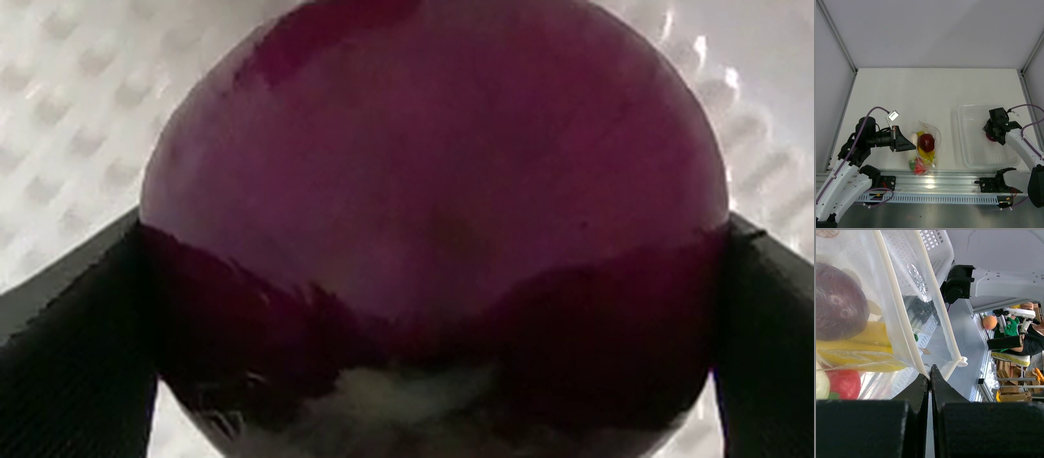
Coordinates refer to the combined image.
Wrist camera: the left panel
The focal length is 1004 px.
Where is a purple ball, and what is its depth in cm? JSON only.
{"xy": [430, 220], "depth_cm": 11.5}
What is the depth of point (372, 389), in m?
0.117
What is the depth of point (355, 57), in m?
0.121
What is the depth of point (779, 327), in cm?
11.4
